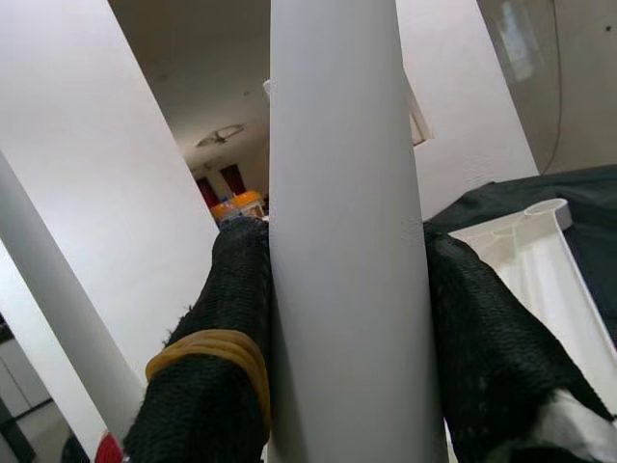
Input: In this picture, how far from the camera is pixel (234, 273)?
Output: ~69 mm
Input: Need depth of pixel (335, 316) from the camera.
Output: ~69 mm
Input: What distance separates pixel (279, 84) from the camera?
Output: ~83 mm
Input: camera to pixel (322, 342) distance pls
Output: ~69 mm
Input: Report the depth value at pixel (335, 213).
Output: ~73 mm
